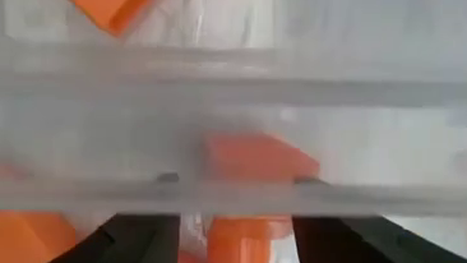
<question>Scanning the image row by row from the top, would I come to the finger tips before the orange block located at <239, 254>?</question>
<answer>Yes.</answer>
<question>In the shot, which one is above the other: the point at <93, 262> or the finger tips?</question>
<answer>In the shot, the finger tips are above the point at <93, 262>.</answer>
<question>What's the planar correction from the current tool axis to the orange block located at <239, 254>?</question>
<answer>Move 0.6 centimetres right and 4.6 centimetres down.</answer>
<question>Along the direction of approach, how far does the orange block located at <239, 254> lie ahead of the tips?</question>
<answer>3.9 centimetres from the fingertips.</answer>
